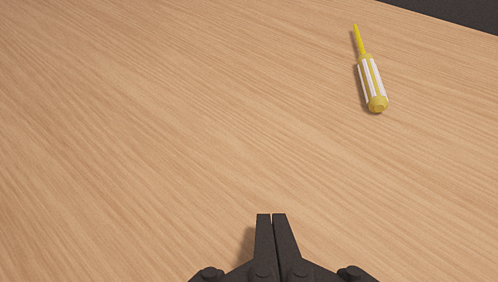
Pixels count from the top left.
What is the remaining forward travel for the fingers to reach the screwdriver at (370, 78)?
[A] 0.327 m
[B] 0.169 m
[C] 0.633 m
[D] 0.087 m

D

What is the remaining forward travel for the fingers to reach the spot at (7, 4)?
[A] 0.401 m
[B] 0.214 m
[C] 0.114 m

B

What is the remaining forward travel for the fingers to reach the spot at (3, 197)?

0.019 m

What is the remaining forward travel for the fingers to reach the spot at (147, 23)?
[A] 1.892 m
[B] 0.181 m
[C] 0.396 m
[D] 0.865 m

B

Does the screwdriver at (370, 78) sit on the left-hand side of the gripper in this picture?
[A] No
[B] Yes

A

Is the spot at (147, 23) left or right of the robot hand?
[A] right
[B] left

B

